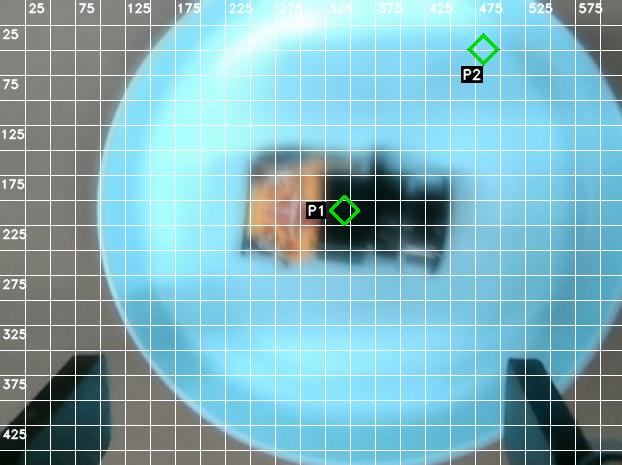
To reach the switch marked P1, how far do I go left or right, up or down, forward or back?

Right: 0.9 cm, then up: 3.5 cm, then forward: 5.4 cm.

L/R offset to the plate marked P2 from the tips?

Right: 5.6 cm.

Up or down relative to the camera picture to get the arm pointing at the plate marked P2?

Up.

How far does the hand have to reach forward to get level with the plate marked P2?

7.6 cm.

